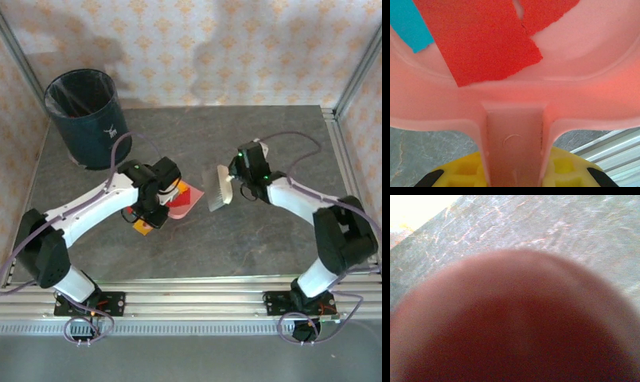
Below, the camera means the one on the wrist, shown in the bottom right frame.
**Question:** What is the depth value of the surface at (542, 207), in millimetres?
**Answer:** Around 239mm.

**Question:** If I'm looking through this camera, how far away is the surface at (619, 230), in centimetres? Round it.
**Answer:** The depth is 18cm.

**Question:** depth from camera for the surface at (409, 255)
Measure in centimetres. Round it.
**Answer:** Roughly 39cm from the viewpoint.

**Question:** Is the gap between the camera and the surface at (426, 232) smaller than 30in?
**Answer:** Yep.

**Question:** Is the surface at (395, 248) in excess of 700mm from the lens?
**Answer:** Nope.

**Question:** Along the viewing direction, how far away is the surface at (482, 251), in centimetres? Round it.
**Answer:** Its depth is about 27cm.

